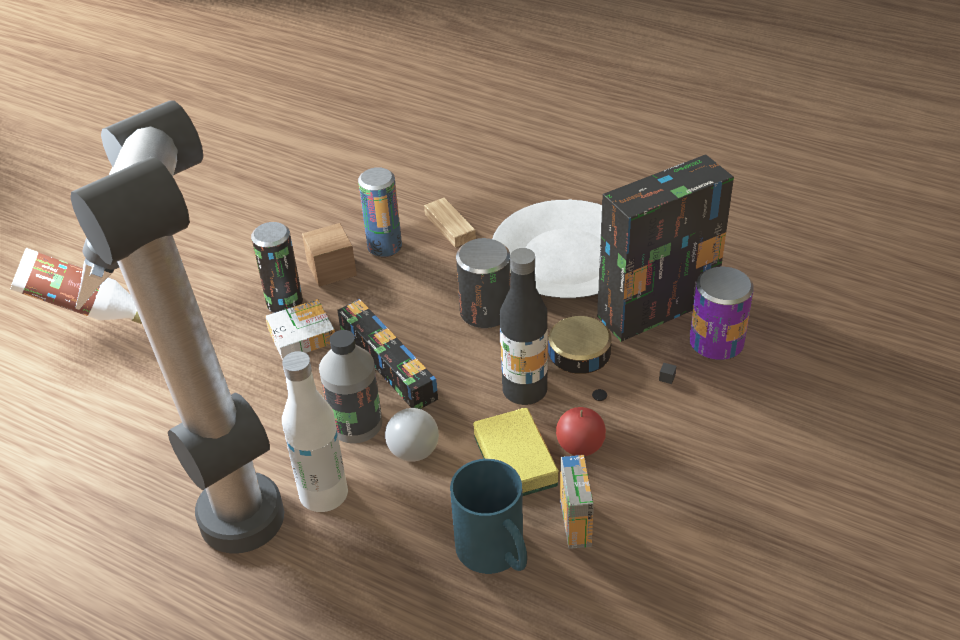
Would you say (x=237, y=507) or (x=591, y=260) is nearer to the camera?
(x=237, y=507)

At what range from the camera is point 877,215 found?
5.822ft

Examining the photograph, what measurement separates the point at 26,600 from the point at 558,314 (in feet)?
2.56

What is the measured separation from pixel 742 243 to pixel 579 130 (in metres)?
0.39

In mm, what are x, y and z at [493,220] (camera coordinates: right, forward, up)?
(21, 1802, 155)

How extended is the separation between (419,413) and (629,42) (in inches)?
41.15

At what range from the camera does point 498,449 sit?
4.678ft

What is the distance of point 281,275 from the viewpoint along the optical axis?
1609 millimetres

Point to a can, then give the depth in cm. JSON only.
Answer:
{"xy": [277, 266], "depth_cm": 159.6}

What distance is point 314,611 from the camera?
1302 mm

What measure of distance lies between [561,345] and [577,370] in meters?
0.04

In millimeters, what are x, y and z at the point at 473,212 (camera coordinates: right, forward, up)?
(-10, 1818, 169)

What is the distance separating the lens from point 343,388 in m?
1.41

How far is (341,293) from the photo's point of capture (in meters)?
1.69

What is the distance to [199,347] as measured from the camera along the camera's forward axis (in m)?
1.20

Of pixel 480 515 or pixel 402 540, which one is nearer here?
pixel 480 515

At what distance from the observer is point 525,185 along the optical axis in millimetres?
1864

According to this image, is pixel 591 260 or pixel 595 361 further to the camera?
pixel 591 260
